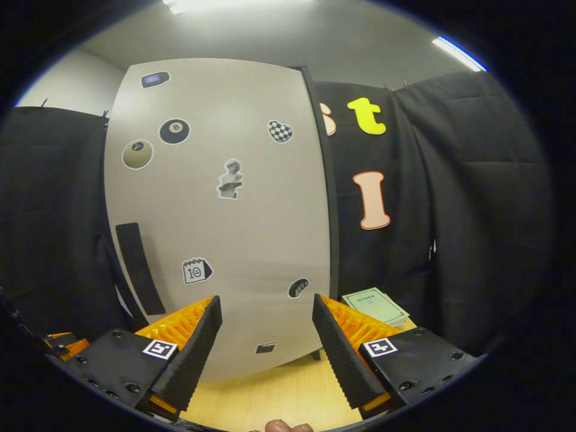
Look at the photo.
Can you measure point [333, 97] to point [291, 89] in inches?
30.3 inches

Range to point [391, 237] in inches?
32.8 inches

Estimate depth: point [281, 185]. (in inches)
10.8 inches

Which is more close to camera, point [347, 251] or point [291, 89]?
point [291, 89]

How far is point [281, 185] to point [347, 251] in inches?
26.0 inches

Report the depth value at point [283, 157]. (in inches)
10.7 inches

